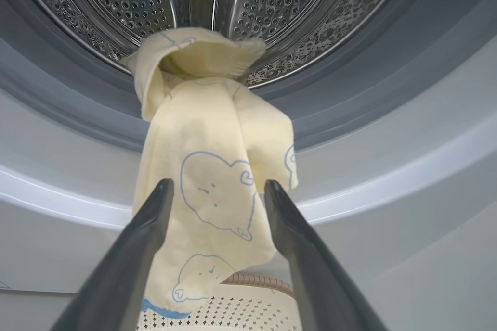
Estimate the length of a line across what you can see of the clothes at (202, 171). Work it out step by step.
Actual span: about 11.0 cm
Edge pixels: (138, 176), (296, 165)
Span in pixels = sqrt((296 - 138)^2 + (176 - 165)^2) = 158 px
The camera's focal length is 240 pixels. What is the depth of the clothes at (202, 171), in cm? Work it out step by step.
Distance from the camera = focal length * actual span / span in pixels = 240 * 11.0 / 158 = 16.7 cm
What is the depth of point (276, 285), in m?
0.285
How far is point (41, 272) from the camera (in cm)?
26.2
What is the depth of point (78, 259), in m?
0.242
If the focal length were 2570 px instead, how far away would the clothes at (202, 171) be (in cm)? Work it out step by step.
Distance from the camera = focal length * actual span / span in pixels = 2570 * 11.0 / 158 = 178.9 cm
